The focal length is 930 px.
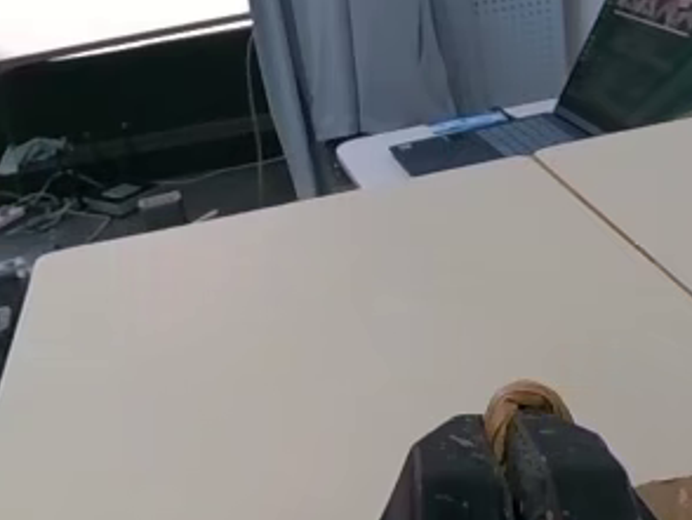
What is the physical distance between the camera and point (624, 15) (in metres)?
1.23

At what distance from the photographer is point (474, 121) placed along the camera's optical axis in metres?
1.37

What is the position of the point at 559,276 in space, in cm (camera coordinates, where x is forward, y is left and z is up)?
(55.4, -12.9, -1.0)

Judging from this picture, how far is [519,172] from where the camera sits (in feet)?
2.37

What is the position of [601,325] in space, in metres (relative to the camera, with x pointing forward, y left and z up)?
(0.494, -0.139, -0.036)

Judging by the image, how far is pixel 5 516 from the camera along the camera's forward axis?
1.399 feet

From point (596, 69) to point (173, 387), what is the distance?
92.3 cm

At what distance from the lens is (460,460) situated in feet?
0.26

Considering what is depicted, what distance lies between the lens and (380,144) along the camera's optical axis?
1.35 m

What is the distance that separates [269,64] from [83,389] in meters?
1.14

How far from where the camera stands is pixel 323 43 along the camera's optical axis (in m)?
1.53

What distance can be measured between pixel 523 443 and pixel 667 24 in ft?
3.79

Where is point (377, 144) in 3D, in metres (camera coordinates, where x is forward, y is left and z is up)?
(1.350, -0.048, 0.162)

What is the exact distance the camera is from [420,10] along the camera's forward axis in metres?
1.54

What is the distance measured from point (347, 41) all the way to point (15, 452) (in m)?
1.17

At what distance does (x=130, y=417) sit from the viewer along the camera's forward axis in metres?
0.49
